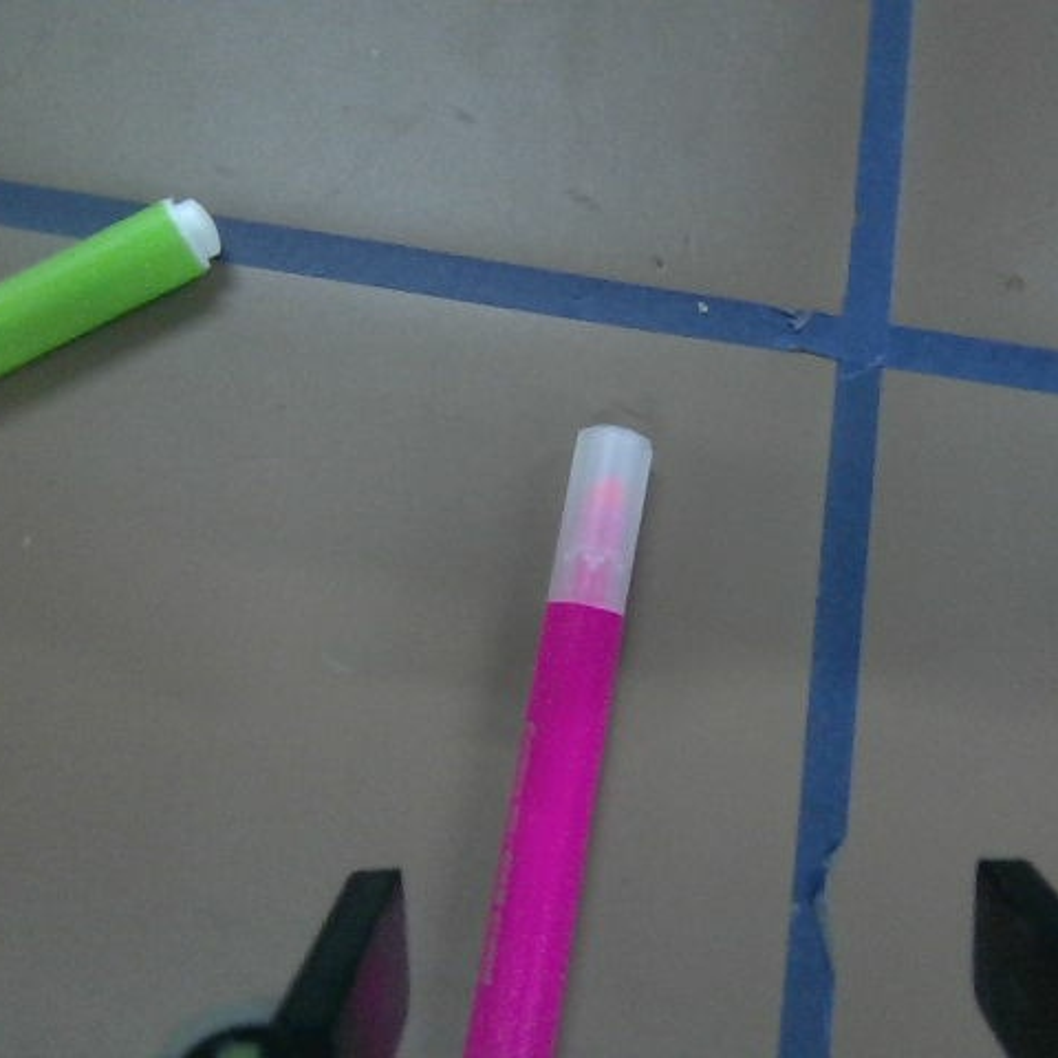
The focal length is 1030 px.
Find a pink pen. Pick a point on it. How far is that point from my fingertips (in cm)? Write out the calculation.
Where the fingertips would meet: pixel (683, 898), depth ≈ 16.0 cm
Pink pen: pixel (519, 1003), depth ≈ 18.2 cm
Ahead = object depth − fingertip depth = 18.2 − 16.0 = 2.2 cm
Right of the fingertips ≈ -2.8 cm
Down from the fingertips ≈ 2.7 cm
Total distance = √(ahead² + right² + down²) = √(2.2² + (-2.8)² + 2.7²) = 4.5 cm
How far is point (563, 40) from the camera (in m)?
0.230
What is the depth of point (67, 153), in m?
0.216
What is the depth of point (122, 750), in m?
0.195
